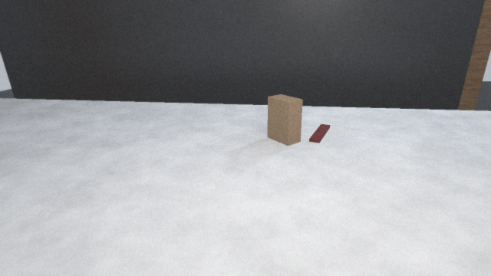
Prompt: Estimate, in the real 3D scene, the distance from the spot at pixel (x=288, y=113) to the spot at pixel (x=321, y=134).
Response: 3.5 inches

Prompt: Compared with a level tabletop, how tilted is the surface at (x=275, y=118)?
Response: 90 deg

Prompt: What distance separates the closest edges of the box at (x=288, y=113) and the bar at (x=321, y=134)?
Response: 0.6 inches

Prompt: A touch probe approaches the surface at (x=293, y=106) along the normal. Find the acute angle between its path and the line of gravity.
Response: 90 deg

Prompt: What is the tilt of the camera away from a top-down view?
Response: 69 deg

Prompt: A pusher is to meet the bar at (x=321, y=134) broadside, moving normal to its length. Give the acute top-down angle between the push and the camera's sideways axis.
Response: 27 deg

